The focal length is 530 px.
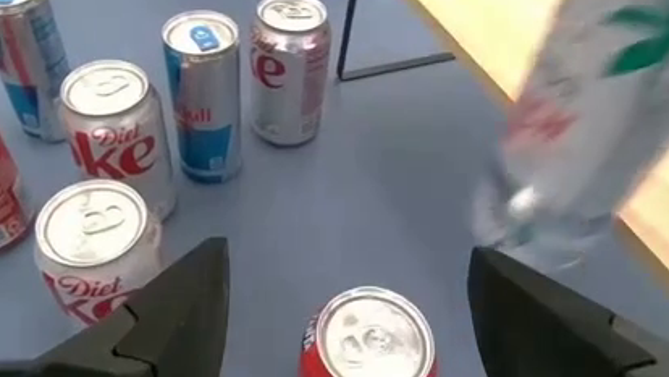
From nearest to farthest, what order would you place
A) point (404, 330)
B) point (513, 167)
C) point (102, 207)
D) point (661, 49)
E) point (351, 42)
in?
point (661, 49)
point (513, 167)
point (404, 330)
point (102, 207)
point (351, 42)

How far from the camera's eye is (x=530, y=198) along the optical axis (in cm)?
21.4

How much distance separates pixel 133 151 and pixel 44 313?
0.130 meters

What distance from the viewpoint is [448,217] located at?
1.487 feet

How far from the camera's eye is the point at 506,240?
0.238 m

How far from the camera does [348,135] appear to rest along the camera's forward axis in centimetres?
50.8

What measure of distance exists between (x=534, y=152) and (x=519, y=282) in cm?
12.8

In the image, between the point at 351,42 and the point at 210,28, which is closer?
the point at 210,28

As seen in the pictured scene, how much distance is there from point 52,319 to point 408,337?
0.823ft

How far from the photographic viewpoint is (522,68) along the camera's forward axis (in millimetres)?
352

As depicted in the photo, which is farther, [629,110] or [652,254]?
[652,254]

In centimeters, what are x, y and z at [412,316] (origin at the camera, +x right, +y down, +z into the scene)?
(3.7, 6.0, 25.0)

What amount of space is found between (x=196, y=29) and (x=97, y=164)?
11.6 centimetres

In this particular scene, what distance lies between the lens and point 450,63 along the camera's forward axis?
609 millimetres

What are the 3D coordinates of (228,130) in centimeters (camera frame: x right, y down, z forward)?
(-8.3, -4.6, 40.6)

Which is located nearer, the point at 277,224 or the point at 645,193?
the point at 645,193

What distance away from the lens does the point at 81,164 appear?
340mm

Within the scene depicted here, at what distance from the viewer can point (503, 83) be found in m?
0.338

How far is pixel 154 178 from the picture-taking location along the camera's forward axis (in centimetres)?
36.9

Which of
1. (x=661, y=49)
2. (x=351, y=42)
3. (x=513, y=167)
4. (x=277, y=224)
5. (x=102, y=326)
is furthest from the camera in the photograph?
(x=351, y=42)

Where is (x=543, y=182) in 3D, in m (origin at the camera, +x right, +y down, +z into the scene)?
(0.080, -0.003, 0.206)

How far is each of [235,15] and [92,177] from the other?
345 mm

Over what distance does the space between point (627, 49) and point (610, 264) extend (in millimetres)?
330
